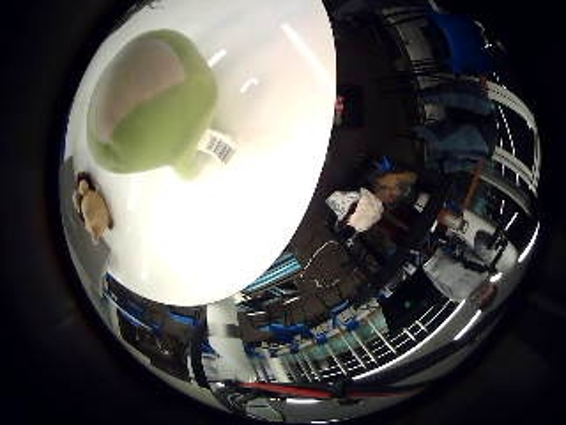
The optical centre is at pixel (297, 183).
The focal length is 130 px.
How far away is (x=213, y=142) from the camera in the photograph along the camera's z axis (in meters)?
0.116

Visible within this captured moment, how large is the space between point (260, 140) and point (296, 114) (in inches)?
2.20

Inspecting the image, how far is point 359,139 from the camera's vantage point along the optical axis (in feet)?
3.624

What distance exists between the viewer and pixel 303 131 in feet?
0.560

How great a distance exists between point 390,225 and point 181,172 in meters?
1.629

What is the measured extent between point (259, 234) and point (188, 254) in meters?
0.141

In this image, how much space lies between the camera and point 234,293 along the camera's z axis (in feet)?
0.812

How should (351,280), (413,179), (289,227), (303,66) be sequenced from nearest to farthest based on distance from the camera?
1. (303,66)
2. (289,227)
3. (413,179)
4. (351,280)

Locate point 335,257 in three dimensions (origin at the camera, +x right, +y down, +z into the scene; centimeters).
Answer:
(51.4, 113.5, 177.4)

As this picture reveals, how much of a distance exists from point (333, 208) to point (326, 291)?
2.444 metres

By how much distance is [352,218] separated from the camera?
990 mm

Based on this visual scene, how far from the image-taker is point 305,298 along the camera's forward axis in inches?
83.53

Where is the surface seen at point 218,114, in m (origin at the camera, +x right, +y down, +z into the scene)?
(-0.093, -0.076, 0.126)

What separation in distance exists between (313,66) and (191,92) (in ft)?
0.489

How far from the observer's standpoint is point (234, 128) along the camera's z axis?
0.139 meters

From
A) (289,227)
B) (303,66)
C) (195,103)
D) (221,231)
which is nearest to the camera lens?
(195,103)

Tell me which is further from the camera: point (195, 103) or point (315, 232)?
point (315, 232)

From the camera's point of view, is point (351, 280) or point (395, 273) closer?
point (395, 273)

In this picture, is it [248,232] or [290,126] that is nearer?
[290,126]

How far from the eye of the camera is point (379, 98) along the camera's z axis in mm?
1040

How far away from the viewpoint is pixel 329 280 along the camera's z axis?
6.871ft

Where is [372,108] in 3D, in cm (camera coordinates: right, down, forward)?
(66.7, -67.0, 104.8)

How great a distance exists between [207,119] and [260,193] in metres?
0.115
